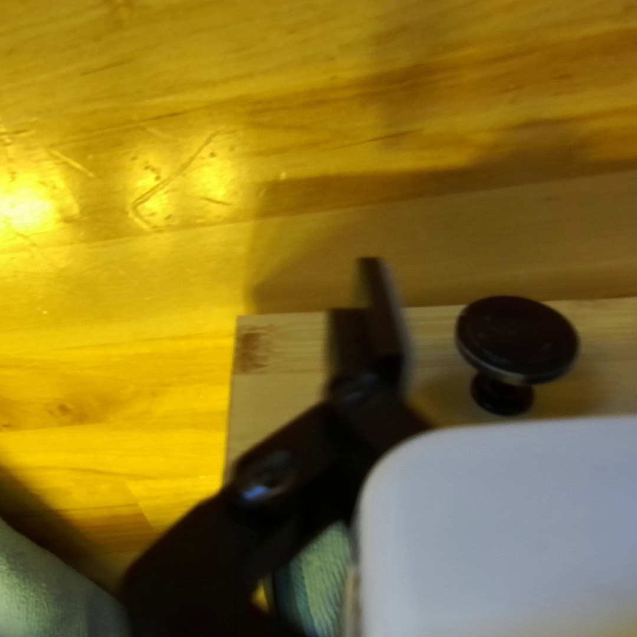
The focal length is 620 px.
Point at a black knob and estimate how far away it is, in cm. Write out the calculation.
Location: (516, 339)
Edge pixels: (472, 365), (576, 332)
Size in pixels = sqrt((576 - 472)^2 + (365 - 332)^2) = 109 px
Physical size ≈ 3.0 cm
Distance = focal length * physical size / size in pixels = 620 * 3.0 / 109 = 17.1 cm
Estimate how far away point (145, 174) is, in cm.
18.4
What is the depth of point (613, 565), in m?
0.061
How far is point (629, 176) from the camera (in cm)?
18.2
